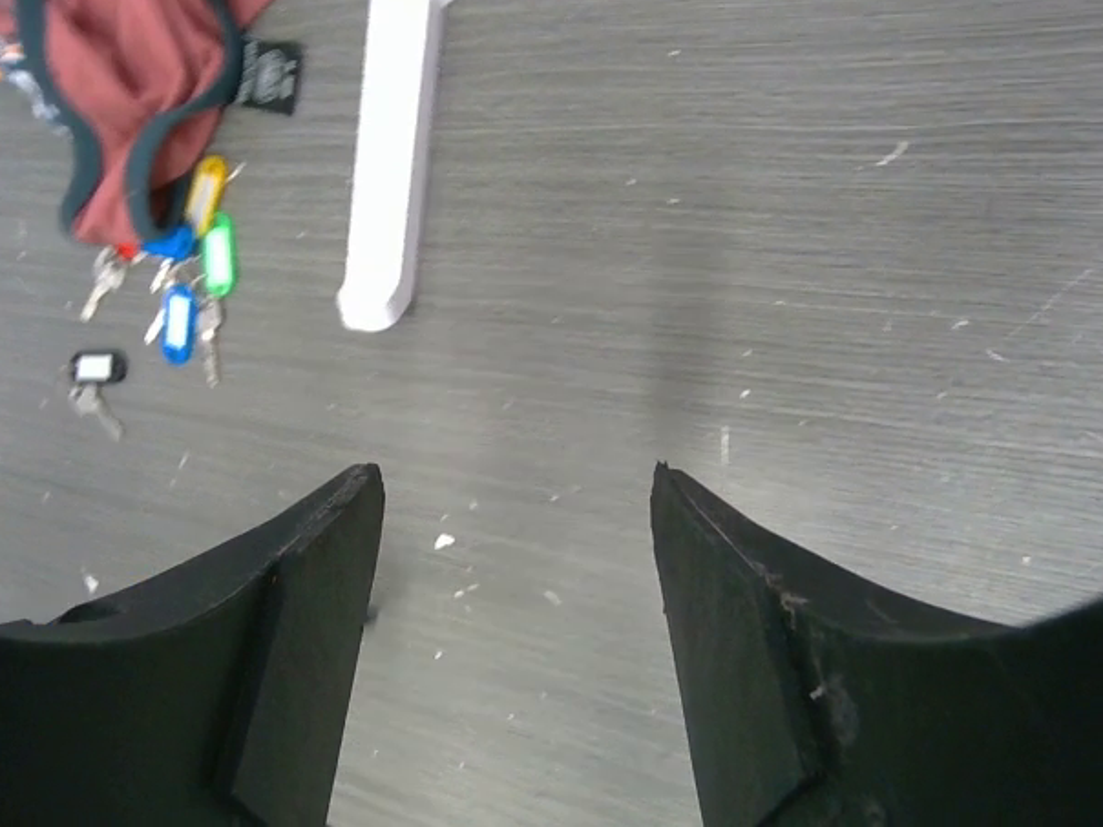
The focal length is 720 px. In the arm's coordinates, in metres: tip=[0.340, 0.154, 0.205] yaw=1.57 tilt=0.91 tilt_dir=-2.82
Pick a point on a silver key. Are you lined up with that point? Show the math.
Silver key: pixel (86, 398)
Going straight down, the gripper lands at: (679, 427)
Error right in the image ≈ -0.387 m
Error up in the image ≈ 0.010 m
Image right, in the arm's axes = (cos(yaw), sin(yaw)) = (cos(1.57), sin(1.57)) = (0.001, 1.000)
Image up, in the arm's axes = (-sin(yaw), cos(yaw)) = (-1.000, 0.001)
Move = error right * image right + error up * image up = -0.387 * (0.001, 1.000) + 0.010 * (-1.000, 0.001) = (-0.010, -0.387) m
Goal = tip + move = (0.340, 0.154) + (-0.010, -0.387) = (0.330, -0.233) m
Length of the move = sqrt((-0.010)^2 + (-0.387)^2) = 0.387 m
Lined up (within 0.02 m)? 0.387 >= 0.02, so no
